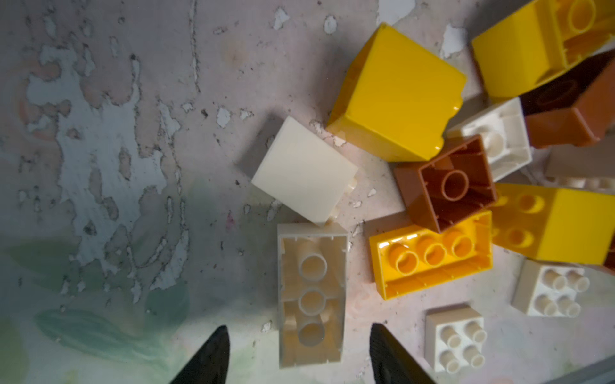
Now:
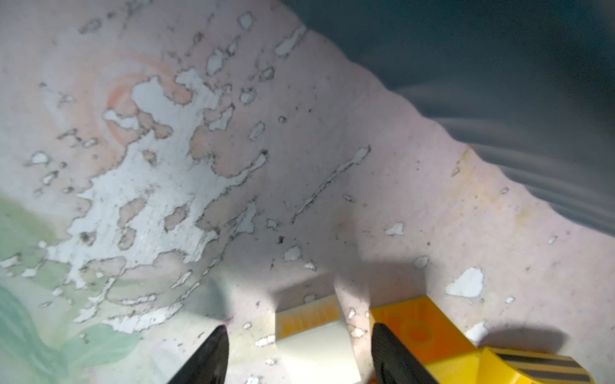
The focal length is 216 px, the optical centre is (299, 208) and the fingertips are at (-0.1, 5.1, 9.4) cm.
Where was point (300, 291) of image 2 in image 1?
[258, 142]
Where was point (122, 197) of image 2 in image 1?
[83, 179]
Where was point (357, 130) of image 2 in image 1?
out of view
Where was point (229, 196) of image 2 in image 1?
[141, 113]
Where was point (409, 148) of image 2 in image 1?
out of view
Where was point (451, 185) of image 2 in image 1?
out of view
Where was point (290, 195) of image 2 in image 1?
[178, 71]
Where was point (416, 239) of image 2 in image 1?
[305, 9]
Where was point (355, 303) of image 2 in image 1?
[311, 113]
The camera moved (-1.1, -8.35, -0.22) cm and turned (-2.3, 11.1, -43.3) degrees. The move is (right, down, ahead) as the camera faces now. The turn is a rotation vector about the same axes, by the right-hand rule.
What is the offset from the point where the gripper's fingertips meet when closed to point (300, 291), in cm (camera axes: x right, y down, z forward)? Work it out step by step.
In image 1: (258, 142)
Lens distortion: small
Corrected for the turn = (258, 142) rotated by (2.3, -11.1, 43.3) degrees = (280, 105)
Shift in y = 105 - 291 = -186 px
Pixels from centre = 105 - 208 = -103 px
Depth = (focal length * move down - pixels from centre * move ahead) / shift = (216 * (-8.35) - (-103) * (-0.22)) / (-186) = (-1803.6 - 22.66) / (-186) = -1826.26 / (-186) = 9.8 cm
Right of the camera ≈ 0.1 cm
Down from the camera ≈ 3.5 cm
From the fingertips = (right, down, depth) - fingertips = (0.1, 3.5, 9.8) - (-0.1, 5.1, 9.4) = (0.2, -1.6, 0.4) cm
Between the fingers? maybe
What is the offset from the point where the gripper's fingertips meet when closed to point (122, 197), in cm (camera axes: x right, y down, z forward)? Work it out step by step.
In image 1: (83, 179)
Lens distortion: small
Corrected for the turn = (83, 179) rotated by (2.3, -11.1, 43.3) degrees = (88, -31)
Shift in y = -31 - 197 = -228 px
Pixels from centre = -31 - 208 = -239 px
Depth = (focal length * move down - pixels from centre * move ahead) / shift = (216 * (-8.35) - (-239) * (-0.22)) / (-228) = (-1803.6 - 52.58) / (-228) = -1856.18 / (-228) = 8.1 cm
Right of the camera = (x - centre x) * depth / focal length = (122 - 299) * 8.1 / 216 = -6.6 cm
Down from the camera = (y - centre y) * depth / focal length = (197 - 208) * 8.1 / 216 = -0.4 cm
From the fingertips = (right, down, depth) - fingertips = (-6.6, -0.4, 8.1) - (-0.1, 5.1, 9.4) = (-6.5, -5.5, -1.3) cm
Between the fingers? no
